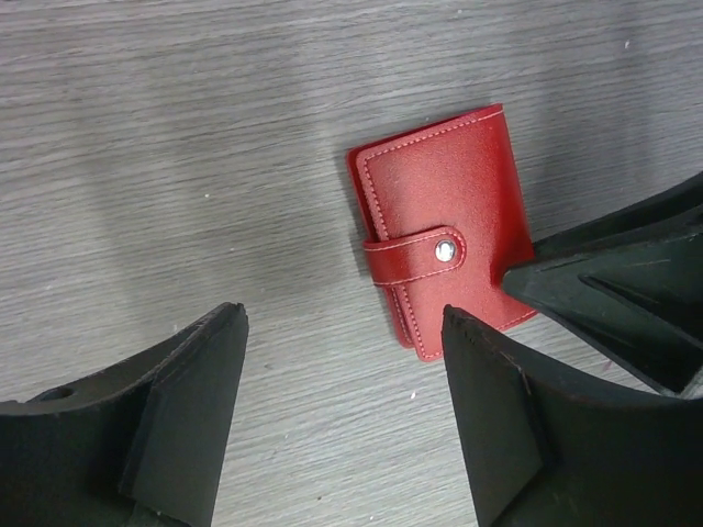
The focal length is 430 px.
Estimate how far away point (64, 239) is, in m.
0.18
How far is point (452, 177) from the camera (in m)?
0.19
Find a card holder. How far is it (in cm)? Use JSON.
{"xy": [437, 186], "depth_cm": 19.1}
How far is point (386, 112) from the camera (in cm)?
19.7
